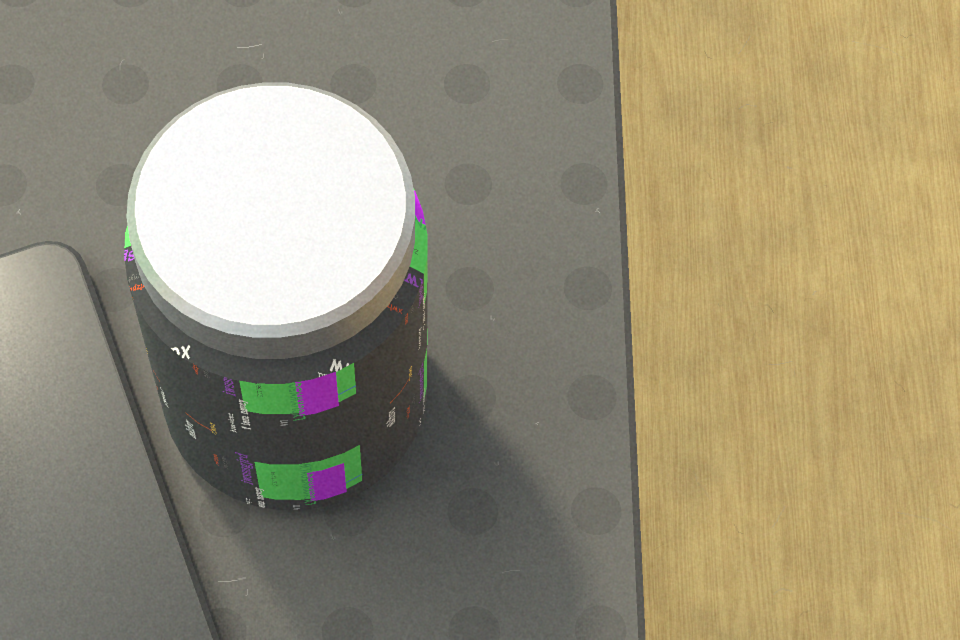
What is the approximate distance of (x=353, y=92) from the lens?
2.016 feet

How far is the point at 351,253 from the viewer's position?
1.569 ft

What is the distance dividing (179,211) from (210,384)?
39 mm

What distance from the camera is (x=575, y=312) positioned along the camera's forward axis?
0.589m

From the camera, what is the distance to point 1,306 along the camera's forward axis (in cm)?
57.7

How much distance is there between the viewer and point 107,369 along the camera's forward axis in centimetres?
57.0

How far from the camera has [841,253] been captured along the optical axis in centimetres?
159.7

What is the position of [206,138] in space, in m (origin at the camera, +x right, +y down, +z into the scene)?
(-0.058, -0.039, 0.489)

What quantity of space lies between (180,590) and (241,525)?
25 mm

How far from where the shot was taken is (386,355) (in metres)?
0.500

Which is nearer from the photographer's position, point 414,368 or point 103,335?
point 414,368

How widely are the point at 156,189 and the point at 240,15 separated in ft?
0.495

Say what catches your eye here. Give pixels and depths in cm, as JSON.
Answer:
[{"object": "jar", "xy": [281, 293], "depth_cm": 47.4}]

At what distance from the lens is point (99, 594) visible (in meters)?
0.546

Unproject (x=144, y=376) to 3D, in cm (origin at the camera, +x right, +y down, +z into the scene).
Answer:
(-8.5, 1.4, 57.9)

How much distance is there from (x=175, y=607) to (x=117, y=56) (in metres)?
0.159

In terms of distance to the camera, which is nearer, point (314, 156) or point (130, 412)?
point (314, 156)
